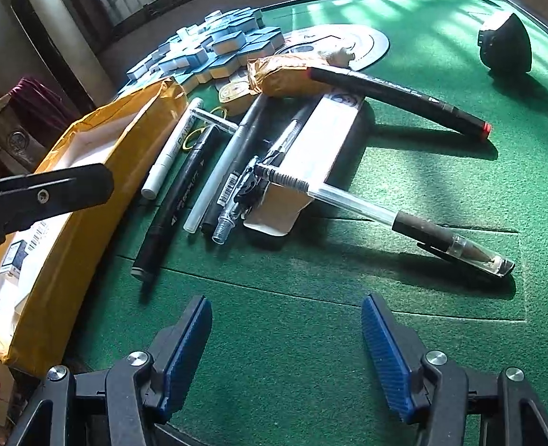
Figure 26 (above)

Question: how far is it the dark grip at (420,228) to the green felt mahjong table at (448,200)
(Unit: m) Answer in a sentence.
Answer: Going straight from the dark grip at (420,228) to the green felt mahjong table at (448,200) covers 0.040 metres.

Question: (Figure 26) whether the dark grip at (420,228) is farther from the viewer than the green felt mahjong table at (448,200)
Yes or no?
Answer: No

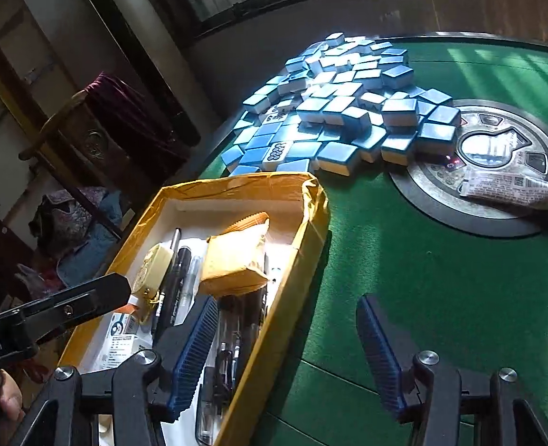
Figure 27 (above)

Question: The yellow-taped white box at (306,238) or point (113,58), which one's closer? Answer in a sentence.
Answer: Of the yellow-taped white box at (306,238) and point (113,58), the one nearer the lens is the yellow-taped white box at (306,238).

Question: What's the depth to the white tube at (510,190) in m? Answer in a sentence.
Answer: Looking through the camera, the white tube at (510,190) is about 0.196 metres away.

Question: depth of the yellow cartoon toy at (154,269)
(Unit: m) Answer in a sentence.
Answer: The camera is separated from the yellow cartoon toy at (154,269) by 0.284 metres.

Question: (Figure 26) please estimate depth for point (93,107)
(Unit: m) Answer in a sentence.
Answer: Point (93,107) appears at a camera distance of 1.514 metres.

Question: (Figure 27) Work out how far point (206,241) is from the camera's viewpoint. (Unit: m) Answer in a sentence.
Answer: From where the picture was taken, point (206,241) is about 0.322 metres away.

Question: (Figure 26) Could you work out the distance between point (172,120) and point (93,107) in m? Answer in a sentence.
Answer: Point (93,107) lies at a distance from point (172,120) of about 1.751 metres.

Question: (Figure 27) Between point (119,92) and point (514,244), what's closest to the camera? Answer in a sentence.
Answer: Between point (514,244) and point (119,92), the nearer to the camera turns out to be point (514,244).

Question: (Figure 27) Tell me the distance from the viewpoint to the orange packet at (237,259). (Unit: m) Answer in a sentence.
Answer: Along the camera's viewing axis, the orange packet at (237,259) is 0.227 metres out.

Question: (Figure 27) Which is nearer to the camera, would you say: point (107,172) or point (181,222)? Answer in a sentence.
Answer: In the depth comparison of point (107,172) and point (181,222), the closer one is point (181,222).

